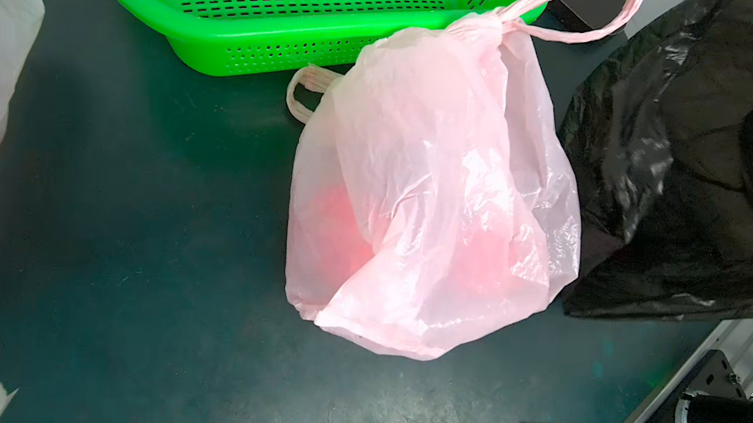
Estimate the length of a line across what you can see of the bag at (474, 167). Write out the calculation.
Actual size ≈ 19.7 cm
Edges: (425, 29), (527, 316)
Size in the image = √((527 - 425)² + (316 - 29)²) = 305 px
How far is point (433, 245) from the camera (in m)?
0.217
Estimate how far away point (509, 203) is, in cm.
25.9
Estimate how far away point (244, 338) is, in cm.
28.5
